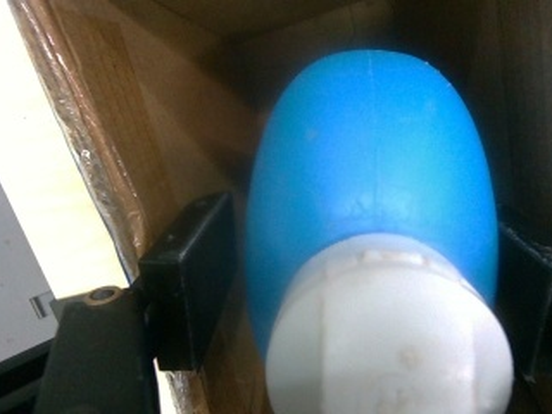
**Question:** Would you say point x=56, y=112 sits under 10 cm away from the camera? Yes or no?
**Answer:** yes

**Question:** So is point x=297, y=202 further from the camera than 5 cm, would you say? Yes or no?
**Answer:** yes

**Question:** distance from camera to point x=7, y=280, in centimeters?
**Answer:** 113.3 cm

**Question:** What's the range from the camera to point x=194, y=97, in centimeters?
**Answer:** 11.7 cm

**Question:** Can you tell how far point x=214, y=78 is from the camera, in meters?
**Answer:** 0.157 m

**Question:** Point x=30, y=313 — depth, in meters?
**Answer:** 1.153 m

